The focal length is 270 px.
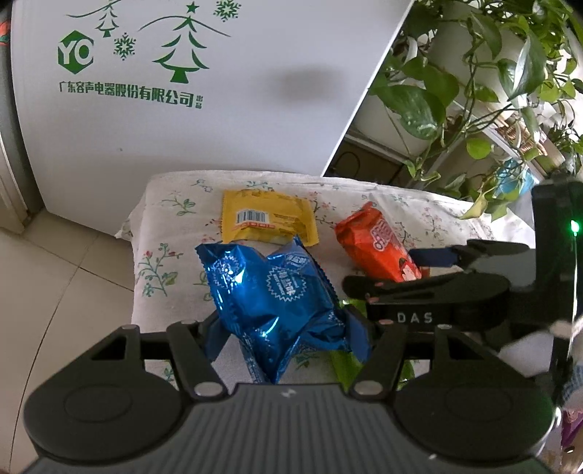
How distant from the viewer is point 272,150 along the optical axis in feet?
0.941

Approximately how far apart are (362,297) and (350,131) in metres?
0.461

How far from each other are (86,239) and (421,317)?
58.2 cm

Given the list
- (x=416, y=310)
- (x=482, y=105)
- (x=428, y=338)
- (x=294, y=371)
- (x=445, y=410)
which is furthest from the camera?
(x=482, y=105)

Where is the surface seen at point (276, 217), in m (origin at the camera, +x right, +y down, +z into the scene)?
(-0.010, -0.024, 0.229)

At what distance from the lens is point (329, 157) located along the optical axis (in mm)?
289

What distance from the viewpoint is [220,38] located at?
7.50 inches

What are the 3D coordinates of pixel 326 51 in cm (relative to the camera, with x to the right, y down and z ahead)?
(3.4, -17.4, 19.6)

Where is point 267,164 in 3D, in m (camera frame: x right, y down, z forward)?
(-0.024, -0.093, 0.303)

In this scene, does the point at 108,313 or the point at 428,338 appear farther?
the point at 108,313

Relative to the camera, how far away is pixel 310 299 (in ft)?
0.395

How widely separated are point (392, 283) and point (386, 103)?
14.6cm

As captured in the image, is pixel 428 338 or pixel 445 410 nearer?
pixel 445 410

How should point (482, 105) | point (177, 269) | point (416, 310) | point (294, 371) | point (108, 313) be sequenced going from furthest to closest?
point (108, 313), point (482, 105), point (177, 269), point (294, 371), point (416, 310)

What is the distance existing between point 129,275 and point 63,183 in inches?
8.60

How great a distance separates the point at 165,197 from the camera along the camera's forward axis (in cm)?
22.7

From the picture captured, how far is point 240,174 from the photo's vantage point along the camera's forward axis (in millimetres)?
279

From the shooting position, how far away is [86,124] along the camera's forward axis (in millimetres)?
260

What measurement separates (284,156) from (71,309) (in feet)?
1.468

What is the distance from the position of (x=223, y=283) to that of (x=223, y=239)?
9.6cm

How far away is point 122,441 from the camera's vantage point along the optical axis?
0.124 ft

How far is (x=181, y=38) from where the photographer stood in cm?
18.7

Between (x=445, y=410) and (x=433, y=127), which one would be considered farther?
(x=433, y=127)
